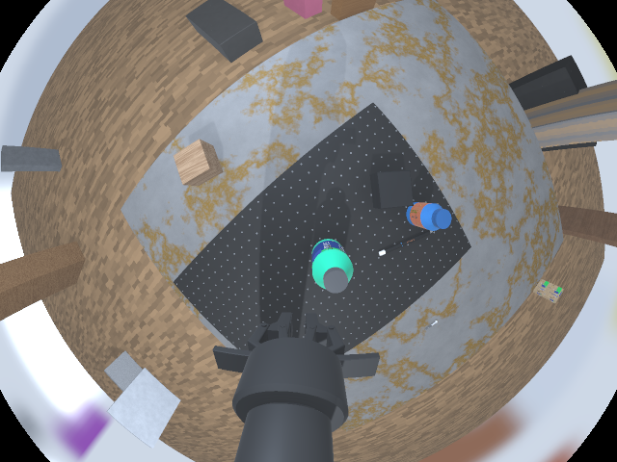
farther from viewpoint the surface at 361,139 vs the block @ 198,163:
The surface at 361,139
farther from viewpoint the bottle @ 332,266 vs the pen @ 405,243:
The pen
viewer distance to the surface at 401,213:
0.368 m
